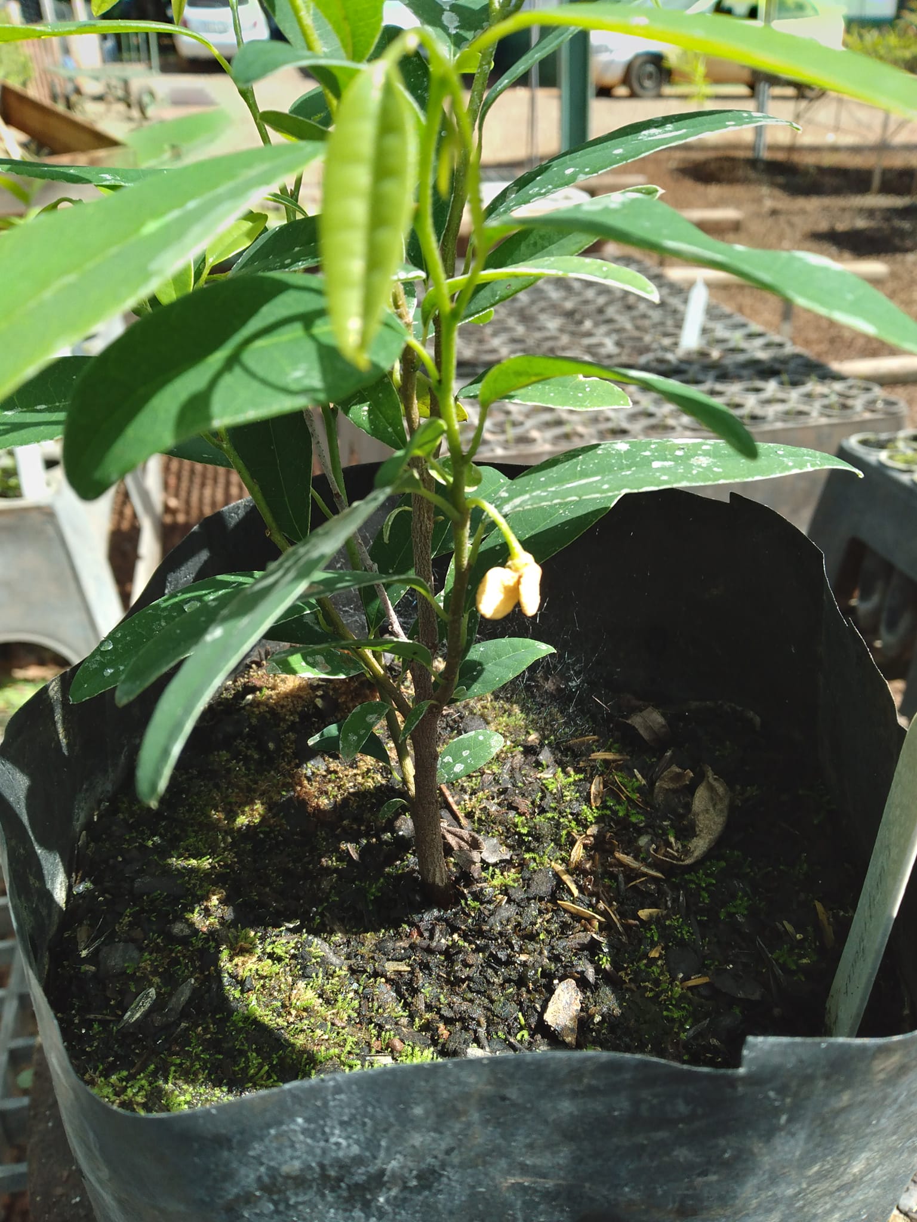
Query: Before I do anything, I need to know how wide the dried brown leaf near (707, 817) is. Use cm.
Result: About 1.1 cm
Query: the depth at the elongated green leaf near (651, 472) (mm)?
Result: About 321 mm
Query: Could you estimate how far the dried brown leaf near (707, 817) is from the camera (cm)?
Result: About 41.4 cm
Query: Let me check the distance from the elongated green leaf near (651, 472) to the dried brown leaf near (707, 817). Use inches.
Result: About 5.4 in
